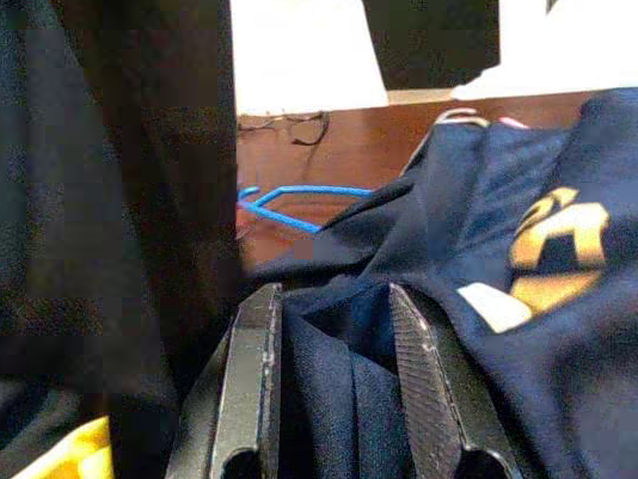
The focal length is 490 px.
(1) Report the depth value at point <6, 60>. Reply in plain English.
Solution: Approximately 66 mm.
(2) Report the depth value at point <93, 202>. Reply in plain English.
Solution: Approximately 68 mm.
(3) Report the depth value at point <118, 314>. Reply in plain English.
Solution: Approximately 71 mm.
